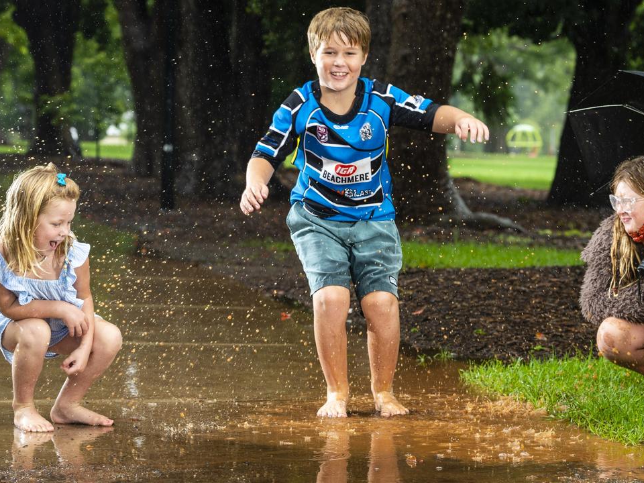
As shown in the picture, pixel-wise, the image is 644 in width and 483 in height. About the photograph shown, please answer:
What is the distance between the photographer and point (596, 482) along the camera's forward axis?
3761 mm

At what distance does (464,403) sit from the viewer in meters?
5.24

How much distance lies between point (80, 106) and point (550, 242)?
28921 millimetres

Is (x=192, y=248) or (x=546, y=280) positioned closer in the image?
(x=546, y=280)

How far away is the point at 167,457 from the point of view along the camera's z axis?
405 cm

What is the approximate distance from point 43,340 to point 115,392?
831mm

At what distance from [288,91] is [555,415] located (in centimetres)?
1728

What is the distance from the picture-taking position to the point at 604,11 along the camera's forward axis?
20.7 m

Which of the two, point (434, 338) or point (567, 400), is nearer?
point (567, 400)

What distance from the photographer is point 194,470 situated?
12.7 feet

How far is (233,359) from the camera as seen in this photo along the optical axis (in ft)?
20.5

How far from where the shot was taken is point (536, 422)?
4.82 metres

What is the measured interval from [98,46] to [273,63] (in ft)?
49.6

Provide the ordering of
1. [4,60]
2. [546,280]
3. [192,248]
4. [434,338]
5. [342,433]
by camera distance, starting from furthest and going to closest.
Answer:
[4,60], [192,248], [546,280], [434,338], [342,433]

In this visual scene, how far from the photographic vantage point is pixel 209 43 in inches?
768

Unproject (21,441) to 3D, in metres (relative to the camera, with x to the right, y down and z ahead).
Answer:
(-1.22, 0.81, 4.27)

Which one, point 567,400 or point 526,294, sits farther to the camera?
point 526,294

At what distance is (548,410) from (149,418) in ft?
6.20

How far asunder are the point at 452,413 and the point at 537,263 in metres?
5.80

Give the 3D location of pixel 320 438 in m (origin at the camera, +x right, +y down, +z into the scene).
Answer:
(-0.01, 0.83, 4.40)

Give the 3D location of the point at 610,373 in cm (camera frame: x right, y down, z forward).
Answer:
(159, 73, 568)

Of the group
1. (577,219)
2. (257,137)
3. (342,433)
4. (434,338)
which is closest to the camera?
(342,433)

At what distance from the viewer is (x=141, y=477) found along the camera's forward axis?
12.3 ft
